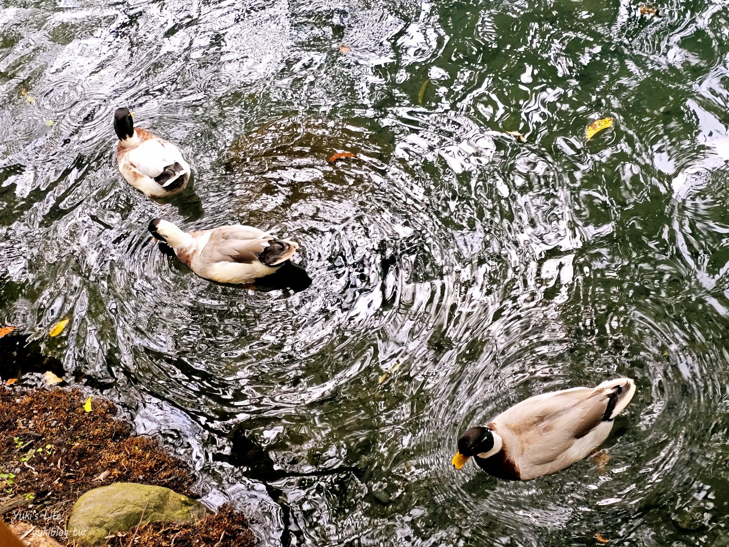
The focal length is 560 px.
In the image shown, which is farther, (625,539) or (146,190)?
(146,190)

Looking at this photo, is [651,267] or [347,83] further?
[347,83]

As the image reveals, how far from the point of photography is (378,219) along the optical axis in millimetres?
4961

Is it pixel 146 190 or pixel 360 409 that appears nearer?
pixel 360 409

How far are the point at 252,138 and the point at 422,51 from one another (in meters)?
2.19

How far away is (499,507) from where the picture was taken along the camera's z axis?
137 inches

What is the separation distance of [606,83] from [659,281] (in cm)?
249

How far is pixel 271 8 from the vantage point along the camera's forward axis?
7.25 meters

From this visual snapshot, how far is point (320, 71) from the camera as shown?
21.1 feet

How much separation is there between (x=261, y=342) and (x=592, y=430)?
2.43m

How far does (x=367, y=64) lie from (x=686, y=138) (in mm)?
3356

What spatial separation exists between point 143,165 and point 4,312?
1806 mm

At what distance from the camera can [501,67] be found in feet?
19.9

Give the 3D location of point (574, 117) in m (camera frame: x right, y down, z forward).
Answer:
(2.05, -1.52, 5.47)

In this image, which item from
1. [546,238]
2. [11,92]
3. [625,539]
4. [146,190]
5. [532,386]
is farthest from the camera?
[11,92]

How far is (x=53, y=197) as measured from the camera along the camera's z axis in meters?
5.74

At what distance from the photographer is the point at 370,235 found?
4867 millimetres

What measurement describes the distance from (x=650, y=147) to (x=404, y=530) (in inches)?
156

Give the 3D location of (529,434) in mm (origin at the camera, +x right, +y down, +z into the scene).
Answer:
(1010, 982, 3426)

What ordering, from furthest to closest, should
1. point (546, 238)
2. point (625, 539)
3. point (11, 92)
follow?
point (11, 92), point (546, 238), point (625, 539)

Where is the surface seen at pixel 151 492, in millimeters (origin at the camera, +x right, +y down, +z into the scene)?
(-1301, 1337, 3424)

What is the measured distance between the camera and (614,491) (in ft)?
11.2

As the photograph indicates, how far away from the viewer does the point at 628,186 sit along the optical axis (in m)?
4.86
